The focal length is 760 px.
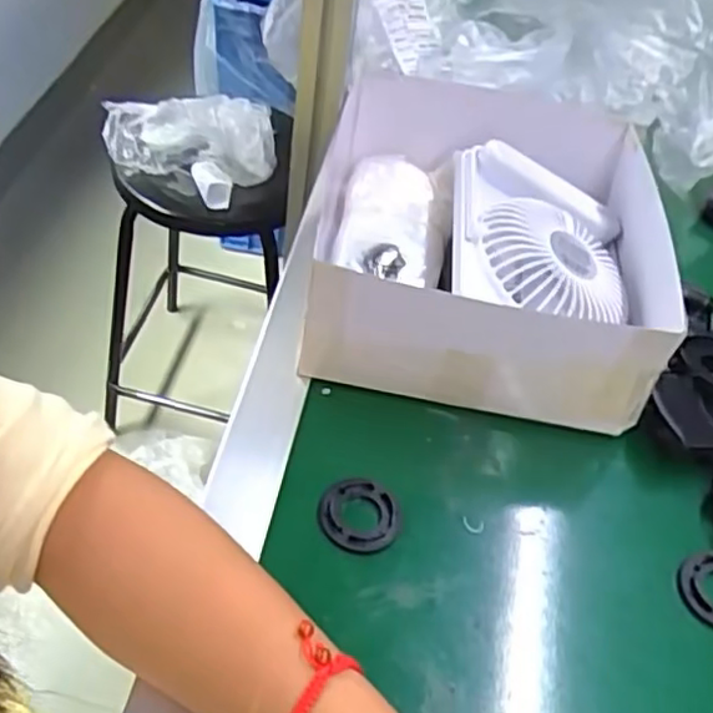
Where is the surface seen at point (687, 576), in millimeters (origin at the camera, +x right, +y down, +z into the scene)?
(176, 117, 407)

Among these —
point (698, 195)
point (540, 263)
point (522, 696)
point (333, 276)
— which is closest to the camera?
point (522, 696)

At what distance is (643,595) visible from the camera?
0.402 metres

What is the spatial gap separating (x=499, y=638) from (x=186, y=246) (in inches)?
49.96

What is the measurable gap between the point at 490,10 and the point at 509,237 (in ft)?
0.968

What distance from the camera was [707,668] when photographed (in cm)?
37.8

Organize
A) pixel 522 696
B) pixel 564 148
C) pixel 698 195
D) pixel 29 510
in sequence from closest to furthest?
pixel 29 510, pixel 522 696, pixel 564 148, pixel 698 195

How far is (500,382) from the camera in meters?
0.439

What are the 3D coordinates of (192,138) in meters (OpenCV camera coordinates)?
(-0.222, -0.293, 1.043)

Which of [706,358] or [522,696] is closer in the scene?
[522,696]

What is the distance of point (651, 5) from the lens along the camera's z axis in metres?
0.632

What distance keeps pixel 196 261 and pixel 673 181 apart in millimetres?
1076

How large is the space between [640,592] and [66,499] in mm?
294

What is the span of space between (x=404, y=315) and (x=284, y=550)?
13.9 cm

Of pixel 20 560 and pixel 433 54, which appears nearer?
pixel 20 560

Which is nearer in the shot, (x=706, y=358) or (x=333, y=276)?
(x=333, y=276)

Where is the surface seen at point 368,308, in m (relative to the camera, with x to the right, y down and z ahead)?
(0.006, -0.025, 0.411)

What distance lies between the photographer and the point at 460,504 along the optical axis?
42.4cm

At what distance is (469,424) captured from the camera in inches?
18.36

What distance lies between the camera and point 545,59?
2.005ft

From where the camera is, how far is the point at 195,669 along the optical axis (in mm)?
291

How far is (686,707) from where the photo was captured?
36.4 centimetres

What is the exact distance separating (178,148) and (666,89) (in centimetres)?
66.4
